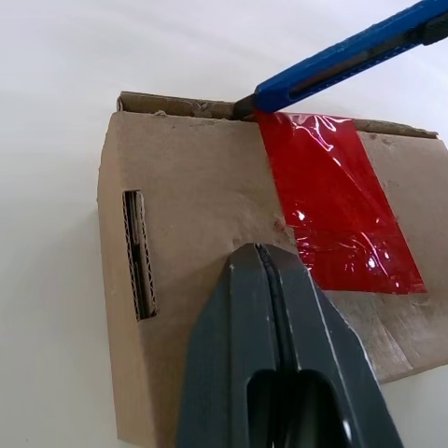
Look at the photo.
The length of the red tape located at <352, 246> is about 7 cm.
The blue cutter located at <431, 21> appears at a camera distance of 10 cm.
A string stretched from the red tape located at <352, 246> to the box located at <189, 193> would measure 5 cm.
